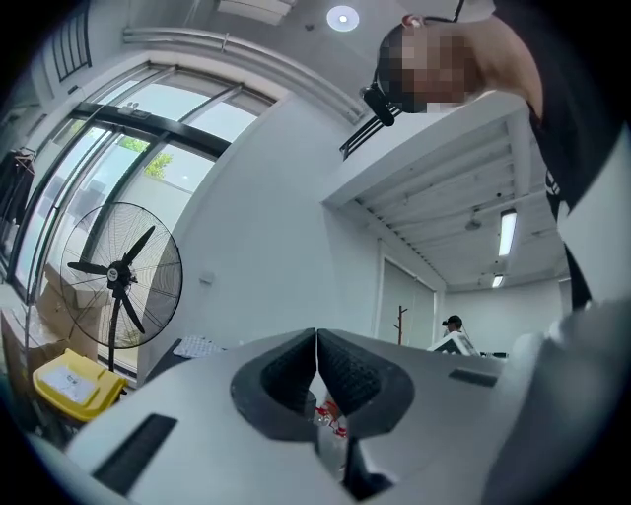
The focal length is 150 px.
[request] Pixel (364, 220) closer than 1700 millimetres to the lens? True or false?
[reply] false
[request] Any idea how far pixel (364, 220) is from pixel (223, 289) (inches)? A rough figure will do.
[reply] The distance is about 79 inches.
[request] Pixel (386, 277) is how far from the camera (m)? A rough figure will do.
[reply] It's about 2.48 metres away.
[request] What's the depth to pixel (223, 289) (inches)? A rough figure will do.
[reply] Close to 42 inches.
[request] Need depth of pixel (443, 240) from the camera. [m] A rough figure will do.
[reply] I'd estimate 2.34 metres.
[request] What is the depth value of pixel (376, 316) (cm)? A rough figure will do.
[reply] 198 centimetres, roughly.
